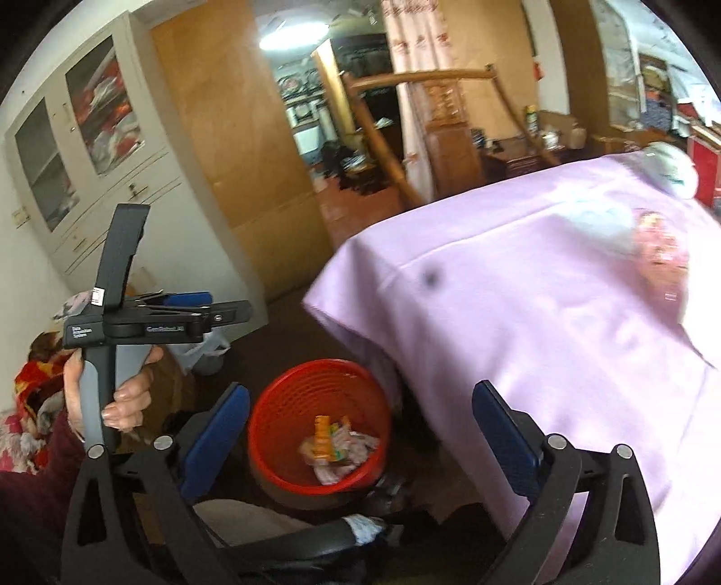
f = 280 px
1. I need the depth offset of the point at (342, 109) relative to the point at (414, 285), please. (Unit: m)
Approximately 2.840 metres.
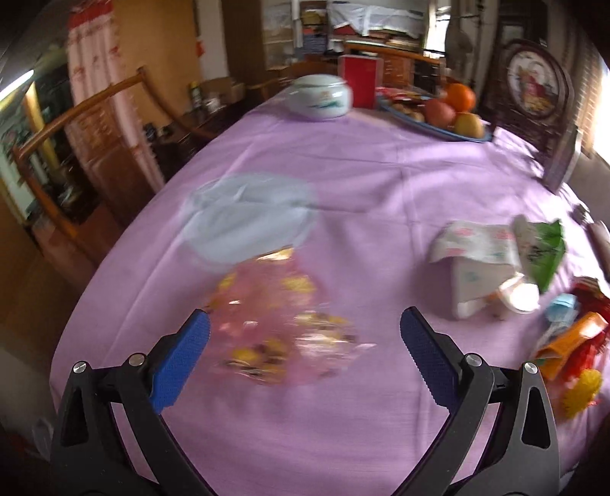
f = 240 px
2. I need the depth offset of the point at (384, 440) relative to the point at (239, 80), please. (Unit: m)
Approximately -1.950 metres.
